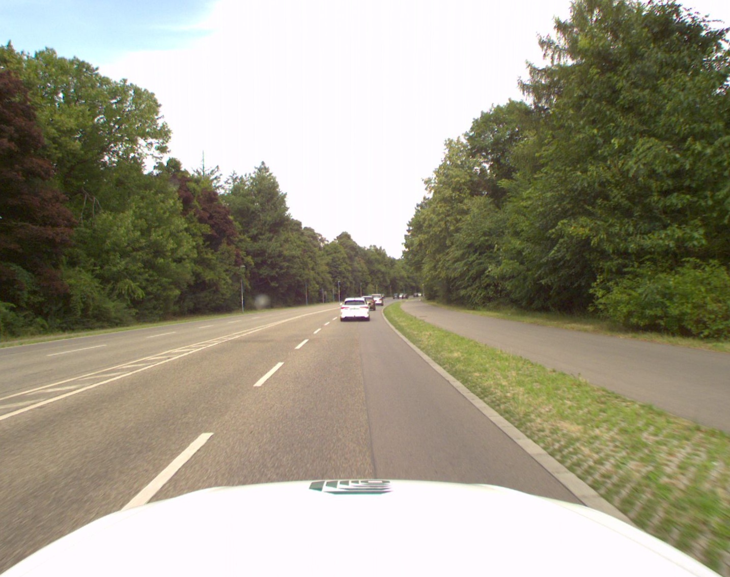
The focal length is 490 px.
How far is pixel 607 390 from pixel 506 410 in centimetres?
187

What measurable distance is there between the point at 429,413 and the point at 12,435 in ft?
16.1

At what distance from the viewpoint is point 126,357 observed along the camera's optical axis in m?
12.7

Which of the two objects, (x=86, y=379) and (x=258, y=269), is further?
(x=258, y=269)

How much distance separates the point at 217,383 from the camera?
8.49 metres

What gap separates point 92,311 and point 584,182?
2678 centimetres

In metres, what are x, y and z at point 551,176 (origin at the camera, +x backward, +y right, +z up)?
(-20.50, 7.52, 4.47)

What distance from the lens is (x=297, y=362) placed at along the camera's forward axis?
11.1 meters

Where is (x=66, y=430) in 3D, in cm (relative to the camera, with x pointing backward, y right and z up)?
(-558, -349, -163)

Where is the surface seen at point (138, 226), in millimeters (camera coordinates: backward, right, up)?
(-34627, -16296, 4326)

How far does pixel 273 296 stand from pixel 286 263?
891cm

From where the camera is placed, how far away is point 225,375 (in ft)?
31.2

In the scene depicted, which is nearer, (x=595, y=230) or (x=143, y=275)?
(x=595, y=230)

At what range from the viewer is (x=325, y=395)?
7527 mm

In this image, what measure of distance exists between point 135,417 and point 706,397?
7.34 meters

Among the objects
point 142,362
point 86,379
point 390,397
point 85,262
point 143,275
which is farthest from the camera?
point 143,275

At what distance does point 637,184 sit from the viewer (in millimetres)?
15368

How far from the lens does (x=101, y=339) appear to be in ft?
62.2

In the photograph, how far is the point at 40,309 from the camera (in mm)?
26022

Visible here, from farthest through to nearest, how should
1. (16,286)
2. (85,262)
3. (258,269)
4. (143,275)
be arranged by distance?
1. (258,269)
2. (143,275)
3. (85,262)
4. (16,286)

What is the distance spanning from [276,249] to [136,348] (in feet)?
171

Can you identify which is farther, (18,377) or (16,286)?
(16,286)

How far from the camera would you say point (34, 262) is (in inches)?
997
